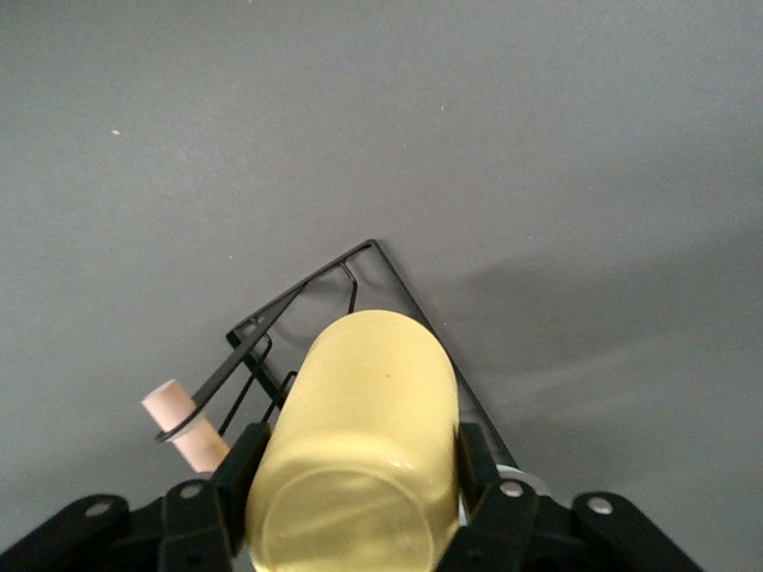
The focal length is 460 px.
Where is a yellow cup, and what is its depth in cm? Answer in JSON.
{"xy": [368, 405], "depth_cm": 12.7}
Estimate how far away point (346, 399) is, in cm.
13.0
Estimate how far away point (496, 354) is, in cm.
33.8
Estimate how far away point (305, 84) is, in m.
0.30
